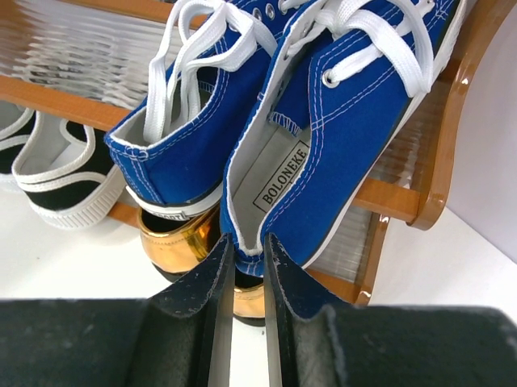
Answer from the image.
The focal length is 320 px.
Sweeping your eyes left to right across the picture, which one do you see second, the ribbed sole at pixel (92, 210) or the blue sneaker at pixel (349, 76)?
the blue sneaker
If this photo were rotated a quarter turn counterclockwise, would the blue sneaker end up above or below the ribbed sole?
above
If the blue sneaker were perfectly sharp in this shot, would any blur on the ribbed sole come from it being in front of the focus or behind the focus?
behind the focus
If they were exactly equal in size, which would fill more of the frame: the ribbed sole or the blue sneaker?
the blue sneaker
